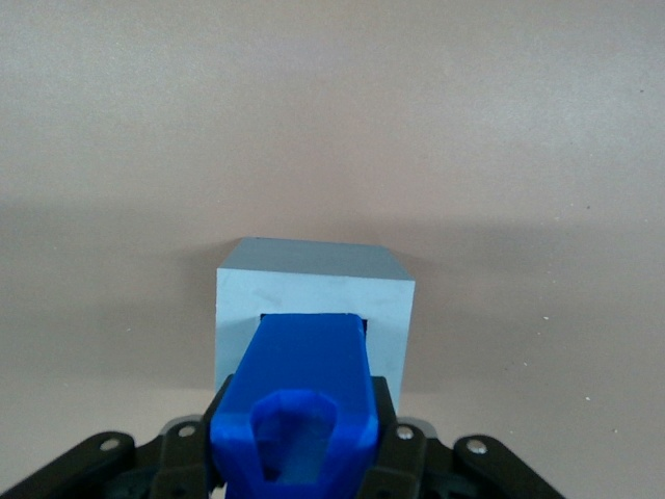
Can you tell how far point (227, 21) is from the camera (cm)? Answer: Somewhere near 22.5 centimetres.
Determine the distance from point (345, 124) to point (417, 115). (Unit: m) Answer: 0.044 metres or so.
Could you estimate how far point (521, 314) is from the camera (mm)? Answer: Its depth is about 281 millimetres.
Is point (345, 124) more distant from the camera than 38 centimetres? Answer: no
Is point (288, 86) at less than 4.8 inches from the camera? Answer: no
